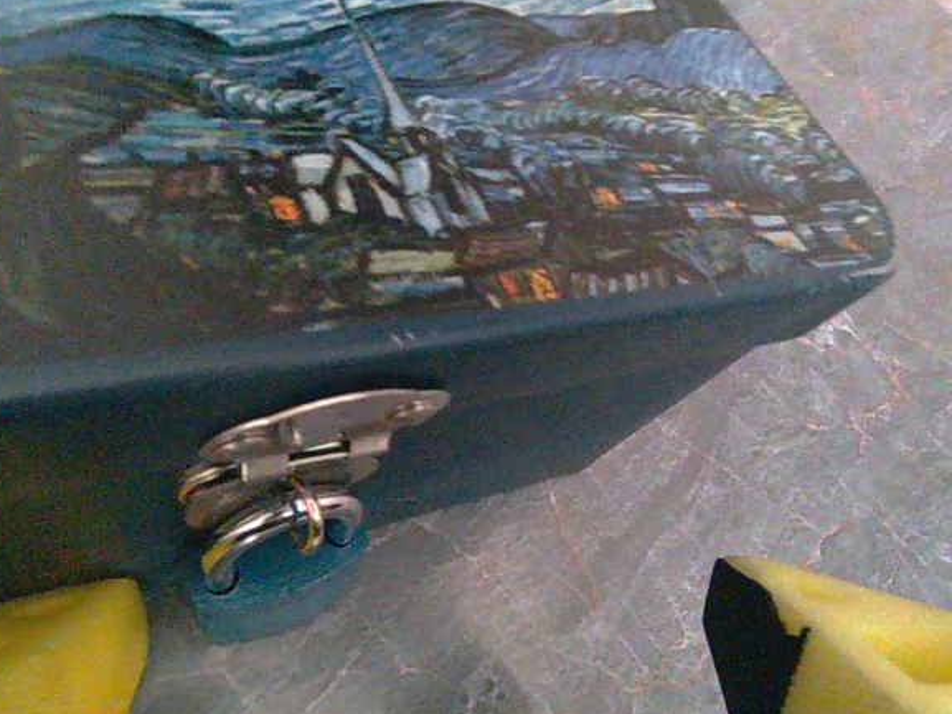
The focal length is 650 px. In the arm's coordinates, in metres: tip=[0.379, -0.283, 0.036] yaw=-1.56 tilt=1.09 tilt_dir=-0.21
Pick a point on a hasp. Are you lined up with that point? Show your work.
Hasp: at (317, 434)
Where the gripper would land if lowered straight down: (375, 625)
Offset right in the picture ≈ -0.024 m
Offset up in the picture ≈ 0.004 m
Picture right, in the arm's axes = (cos(yaw), sin(yaw)) = (cos(-1.56), sin(-1.56)) = (0.011, -1.000)
Picture up, in the arm's axes = (-sin(yaw), cos(yaw)) = (1.000, 0.011)
Move = offset right × picture right + offset up × picture up = -0.024 × (0.011, -1.000) + 0.004 × (1.000, 0.011) = (0.004, 0.024) m
New position = tip + move = (0.379, -0.283) + (0.004, 0.024) = (0.383, -0.259) m
Distance to move = √(0.004² + 0.024²) = 0.024 m
Lined up (within 0.02 m)? 0.024 ≥ 0.02, so no
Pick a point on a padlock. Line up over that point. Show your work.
Padlock: at (279, 574)
Where the gripper would land if lowered straight down: (375, 625)
Offset right in the picture ≈ -0.022 m
Offset up in the picture ≈ -0.001 m
Picture right, in the arm's axes = (cos(yaw), sin(yaw)) = (cos(-1.56), sin(-1.56)) = (0.011, -1.000)
Picture up, in the arm's axes = (-sin(yaw), cos(yaw)) = (1.000, 0.011)
Move = offset right × picture right + offset up × picture up = -0.022 × (0.011, -1.000) + (-0.001) × (1.000, 0.011) = (-0.001, 0.022) m
New position = tip + move = (0.379, -0.283) + (-0.001, 0.022) = (0.378, -0.261) m
Distance to move = √((-0.001)² + 0.022²) = 0.022 m
Lined up before moving (within 0.02 m)? 0.022 ≥ 0.02, so no
